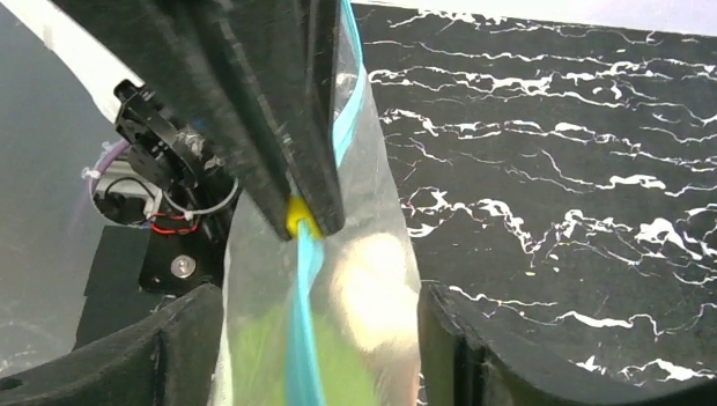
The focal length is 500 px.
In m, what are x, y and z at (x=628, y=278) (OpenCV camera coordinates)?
(0.231, 0.065, 0.430)

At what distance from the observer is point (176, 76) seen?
0.11 m

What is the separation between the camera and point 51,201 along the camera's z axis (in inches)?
17.08

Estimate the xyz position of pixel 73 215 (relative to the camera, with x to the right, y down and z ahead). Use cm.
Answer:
(-24.8, 1.1, 42.8)

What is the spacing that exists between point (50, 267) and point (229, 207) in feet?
0.51

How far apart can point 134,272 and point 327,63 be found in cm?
33.0

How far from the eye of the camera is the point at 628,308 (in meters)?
0.42

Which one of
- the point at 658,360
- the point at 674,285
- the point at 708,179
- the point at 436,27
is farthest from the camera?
the point at 436,27

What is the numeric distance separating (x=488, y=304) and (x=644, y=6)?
16.04 inches

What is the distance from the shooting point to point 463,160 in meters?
0.48

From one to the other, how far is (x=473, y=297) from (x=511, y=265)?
0.153 feet

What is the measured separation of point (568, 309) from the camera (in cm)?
41.3

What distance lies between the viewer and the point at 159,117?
31.1 centimetres

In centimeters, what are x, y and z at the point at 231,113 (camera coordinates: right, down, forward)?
(-3.0, -2.1, 11.9)

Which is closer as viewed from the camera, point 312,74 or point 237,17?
point 237,17

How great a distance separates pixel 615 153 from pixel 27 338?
54.3cm

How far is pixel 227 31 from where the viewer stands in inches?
4.05

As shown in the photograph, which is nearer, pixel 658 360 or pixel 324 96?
pixel 324 96

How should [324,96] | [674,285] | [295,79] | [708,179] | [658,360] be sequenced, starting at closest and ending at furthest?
[295,79] → [324,96] → [658,360] → [674,285] → [708,179]

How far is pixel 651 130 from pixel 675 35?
0.481 ft

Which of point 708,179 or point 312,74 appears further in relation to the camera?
point 708,179

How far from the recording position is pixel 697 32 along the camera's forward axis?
58.5 cm

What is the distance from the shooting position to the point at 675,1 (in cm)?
57.8
